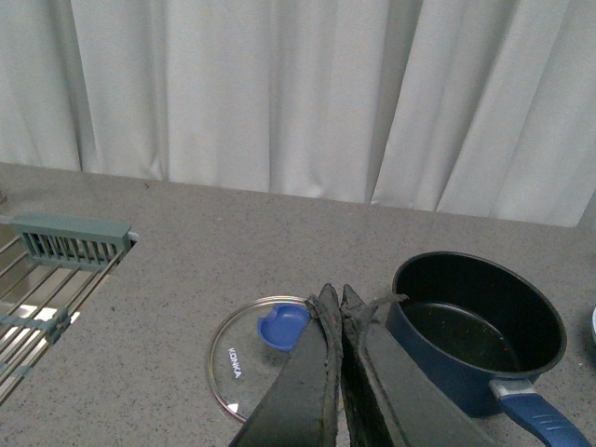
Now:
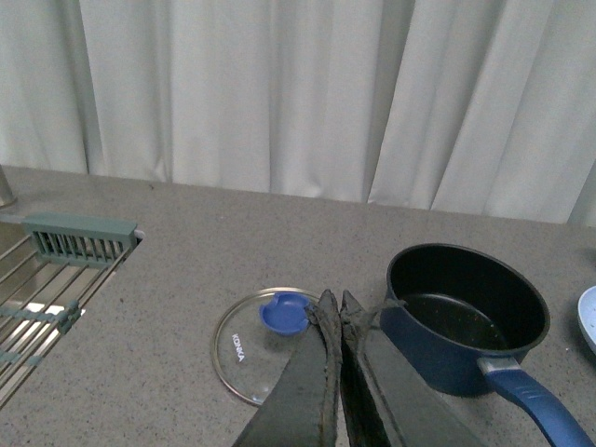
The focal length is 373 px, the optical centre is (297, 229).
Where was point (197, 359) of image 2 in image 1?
[192, 374]
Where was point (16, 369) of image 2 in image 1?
[3, 380]
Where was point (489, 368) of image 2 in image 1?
[502, 391]
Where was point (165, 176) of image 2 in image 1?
[161, 174]
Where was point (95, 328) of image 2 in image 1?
[84, 339]
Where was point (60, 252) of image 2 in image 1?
[52, 254]
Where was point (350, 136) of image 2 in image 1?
[354, 135]
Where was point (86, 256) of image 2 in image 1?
[78, 258]
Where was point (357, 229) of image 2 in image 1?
[359, 232]
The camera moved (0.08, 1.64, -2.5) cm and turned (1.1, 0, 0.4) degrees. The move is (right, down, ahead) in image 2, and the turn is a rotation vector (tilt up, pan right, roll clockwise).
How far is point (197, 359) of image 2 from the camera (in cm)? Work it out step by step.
Match in image 1: (192, 374)
Lens distortion: small
With the camera's turn undone = (192, 374) rotated by (-1.1, 0, -0.4) degrees = (192, 383)
Parallax in y = 383 - 359 = 24 px
Pixels from centre = 383 - 229 = 154 px
Depth = (focal length × move down - pixels from centre × move ahead) / parallax = (373 × 1.64 - 154 × (-2.5)) / 24 = (611.72 - (-385)) / 24 = 996.72 / 24 = 41.5 cm
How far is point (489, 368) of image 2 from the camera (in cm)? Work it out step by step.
Match in image 1: (502, 391)
Lens distortion: small
With the camera's turn undone = (502, 391) rotated by (-1.1, 0, -0.4) degrees = (505, 398)
Parallax in y = 398 - 368 = 30 px
Pixels from centre = 398 - 229 = 169 px
Depth = (focal length × move down - pixels from centre × move ahead) / parallax = (373 × 1.64 - 169 × (-2.5)) / 30 = (611.72 - (-422.5)) / 30 = 1034.22 / 30 = 34.5 cm
